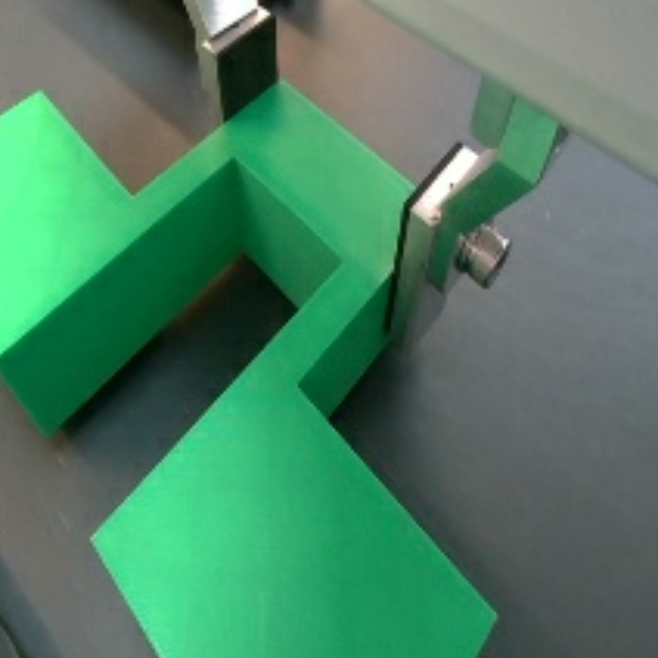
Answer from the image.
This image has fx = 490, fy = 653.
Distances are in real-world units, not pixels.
The estimated distance from the spot at pixel (97, 91) to the spot at pixel (420, 311) is 15.5cm.
From where the picture was taken, the spot at pixel (97, 91) is about 19.9cm away.
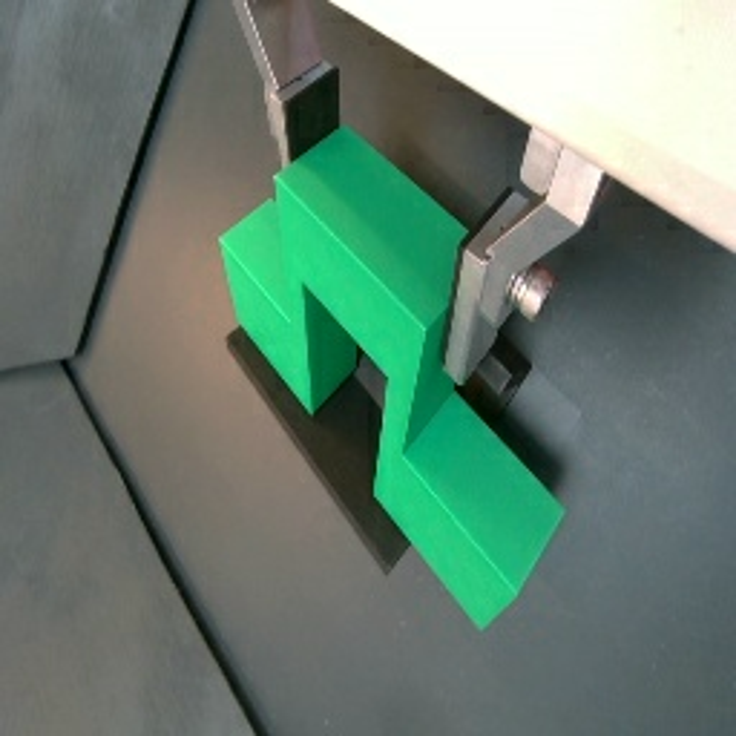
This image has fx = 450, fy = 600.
The estimated distance from the spot at pixel (24, 524) to the spot at pixel (700, 217) is 39.5cm.
From where the picture was taken, the spot at pixel (464, 194) is about 20.7cm away.
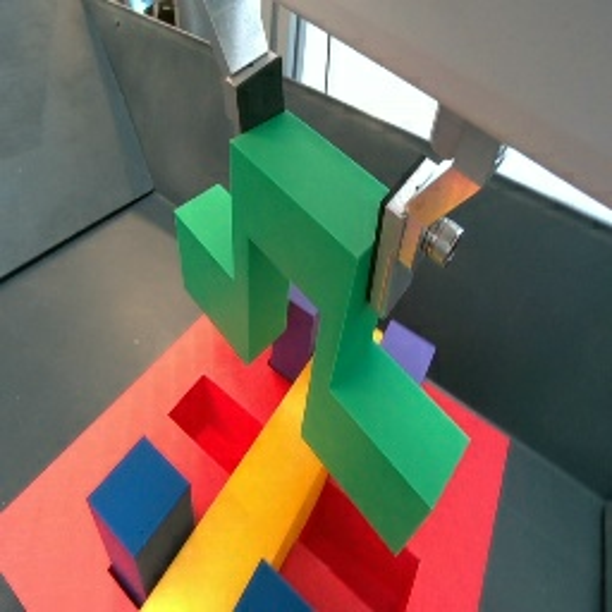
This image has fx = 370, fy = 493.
The estimated distance from the spot at pixel (187, 96) to the spot at pixel (443, 125) is 40.6cm.
From where the picture was taken, the spot at pixel (589, 185) is about 6.1cm away.
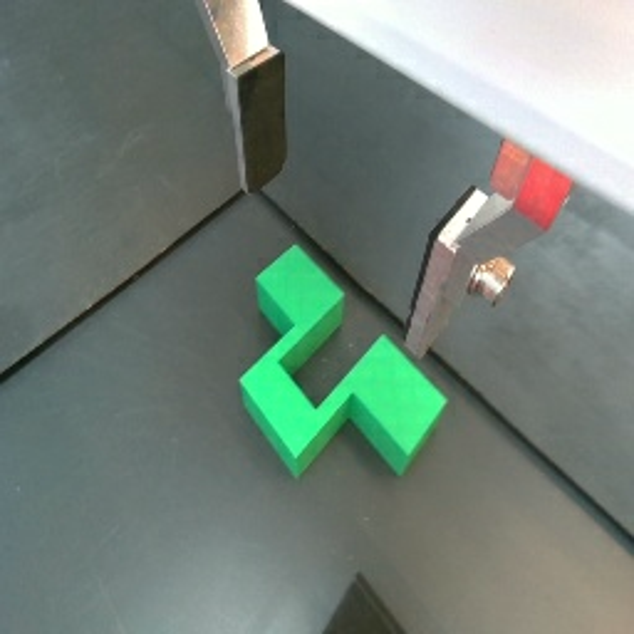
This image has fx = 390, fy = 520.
The estimated distance from the spot at pixel (501, 276) to the spot at pixel (451, 246) is 1.8cm.
From where the picture was taken, the spot at pixel (268, 489) is about 27.3cm away.
